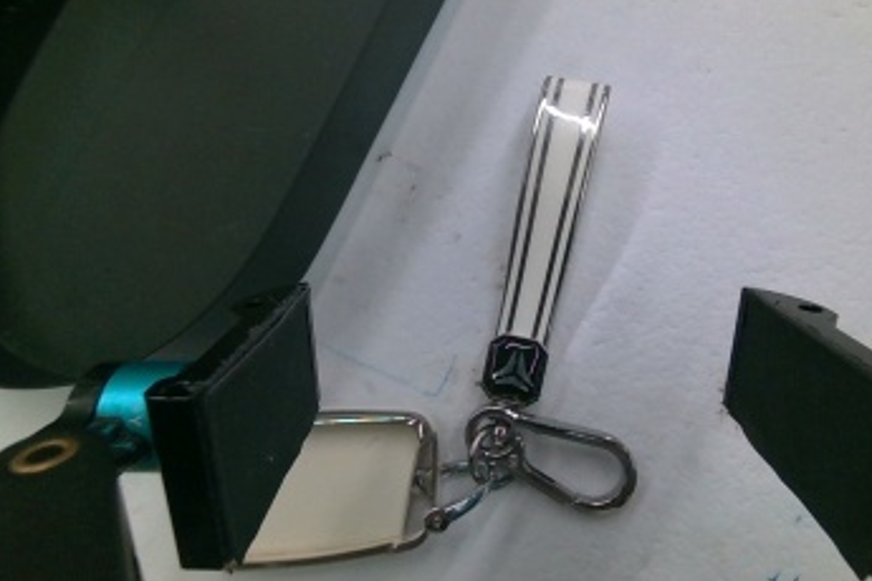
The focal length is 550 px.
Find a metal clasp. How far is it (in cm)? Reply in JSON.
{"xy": [564, 461], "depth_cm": 14.6}
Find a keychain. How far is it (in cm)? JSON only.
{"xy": [526, 402], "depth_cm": 14.6}
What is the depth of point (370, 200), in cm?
16.7
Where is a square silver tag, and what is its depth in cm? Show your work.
Position in the image: (345, 483)
Endpoints: (338, 413), (338, 557)
Size in the image = 557 − 413 = 144 px
Physical size ≈ 3.8 cm
Depth = focal length × physical size / size in the image = 550 × 3.8 / 144 = 14.5 cm
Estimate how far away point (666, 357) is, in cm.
14.8
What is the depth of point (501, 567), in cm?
14.3
